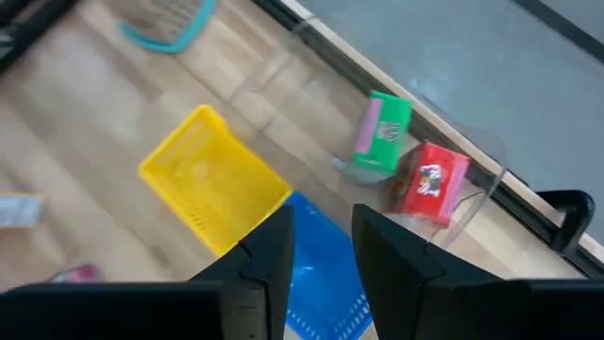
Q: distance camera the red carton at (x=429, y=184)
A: It's about 27.0 cm away.
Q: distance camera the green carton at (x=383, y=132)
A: It's about 27.7 cm away.
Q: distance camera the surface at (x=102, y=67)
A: It's about 44.0 cm away.
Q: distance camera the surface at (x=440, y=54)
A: It's about 124.0 cm away.
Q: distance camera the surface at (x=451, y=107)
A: It's about 120.5 cm away.
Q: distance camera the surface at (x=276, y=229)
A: It's about 8.3 cm away.
